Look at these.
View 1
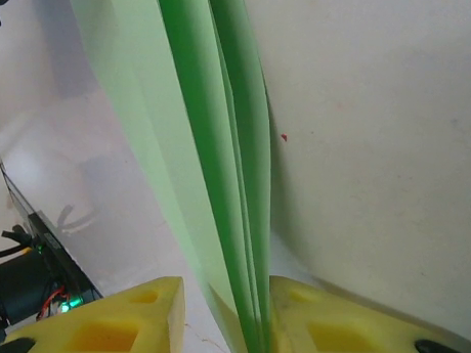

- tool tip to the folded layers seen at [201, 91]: 2 inches
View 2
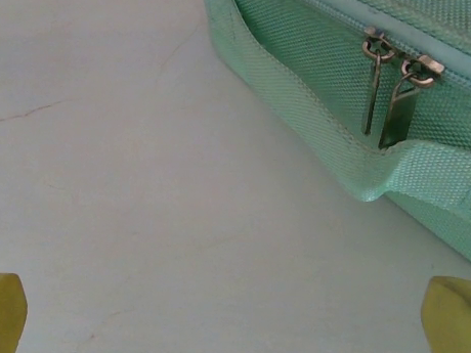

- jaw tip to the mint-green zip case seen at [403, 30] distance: 4 inches
